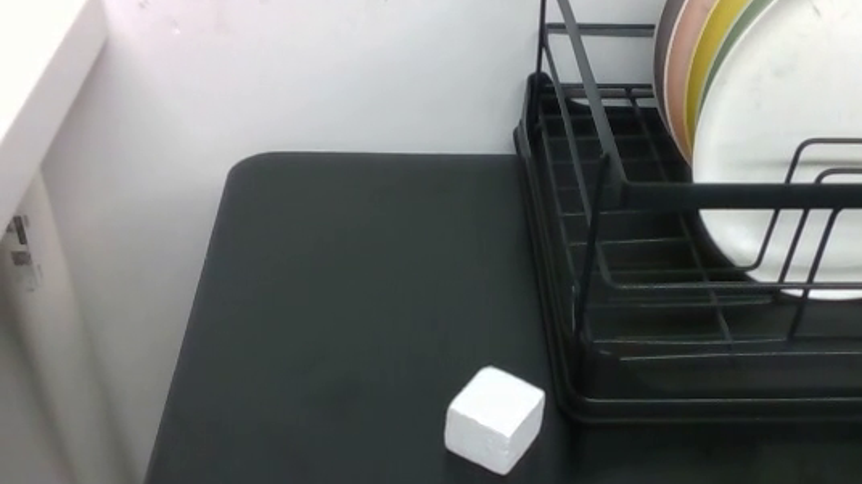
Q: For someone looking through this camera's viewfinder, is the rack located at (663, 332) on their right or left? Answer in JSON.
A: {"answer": "right"}
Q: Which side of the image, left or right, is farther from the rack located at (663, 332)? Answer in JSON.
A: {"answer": "left"}
